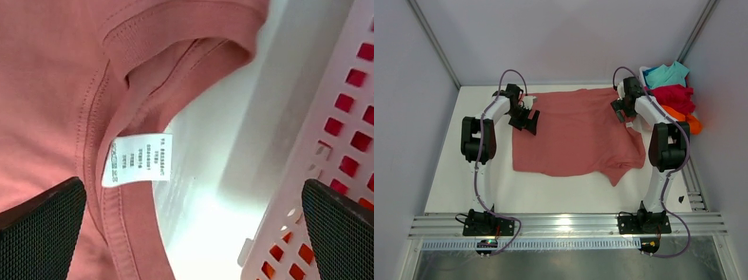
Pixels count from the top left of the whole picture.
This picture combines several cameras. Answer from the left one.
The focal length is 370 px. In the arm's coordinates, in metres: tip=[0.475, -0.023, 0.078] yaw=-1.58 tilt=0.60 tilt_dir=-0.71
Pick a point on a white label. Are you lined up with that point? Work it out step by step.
White label: pixel (138, 158)
Going straight down, the gripper lands at: (155, 138)
Error right in the picture ≈ -0.010 m
Error up in the picture ≈ -0.009 m
Picture right, in the arm's axes = (cos(yaw), sin(yaw)) = (cos(-1.58), sin(-1.58)) = (-0.009, -1.000)
Picture up, in the arm's axes = (-sin(yaw), cos(yaw)) = (1.000, -0.009)
Move = error right × picture right + error up × picture up = -0.010 × (-0.009, -1.000) + (-0.009) × (1.000, -0.009) = (-0.009, 0.010) m
New position = tip + move = (0.475, -0.023) + (-0.009, 0.010) = (0.466, -0.013) m
Length of the move = √((-0.009)² + 0.010²) = 0.013 m
Lined up (within 0.02 m)? 0.013 < 0.02, so yes
